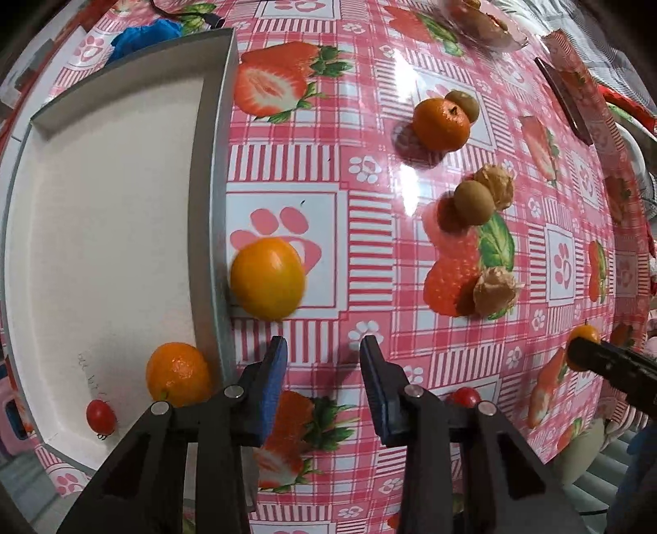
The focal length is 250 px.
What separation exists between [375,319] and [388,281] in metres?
0.02

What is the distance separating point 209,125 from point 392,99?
115mm

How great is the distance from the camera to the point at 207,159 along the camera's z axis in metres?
0.11

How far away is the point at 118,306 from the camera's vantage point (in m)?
0.11

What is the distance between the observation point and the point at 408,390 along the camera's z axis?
71mm

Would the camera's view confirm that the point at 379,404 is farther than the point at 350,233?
No

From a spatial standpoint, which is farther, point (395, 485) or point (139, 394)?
point (395, 485)

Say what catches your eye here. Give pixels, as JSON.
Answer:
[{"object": "cherry tomato", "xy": [100, 415]}, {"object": "white tray", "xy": [102, 214]}]

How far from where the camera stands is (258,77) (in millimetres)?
120

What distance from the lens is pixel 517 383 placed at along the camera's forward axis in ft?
0.48

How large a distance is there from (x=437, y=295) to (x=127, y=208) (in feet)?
0.61

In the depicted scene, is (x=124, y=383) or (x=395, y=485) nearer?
(x=124, y=383)

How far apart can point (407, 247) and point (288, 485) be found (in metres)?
0.17

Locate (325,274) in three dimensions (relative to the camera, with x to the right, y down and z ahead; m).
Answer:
(0.002, -0.003, 0.125)

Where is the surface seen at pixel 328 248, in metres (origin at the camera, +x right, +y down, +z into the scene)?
(0.003, -0.016, 0.125)

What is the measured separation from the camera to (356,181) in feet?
0.42

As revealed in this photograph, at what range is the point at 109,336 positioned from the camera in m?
0.11

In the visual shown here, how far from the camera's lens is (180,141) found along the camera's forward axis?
11.5 cm
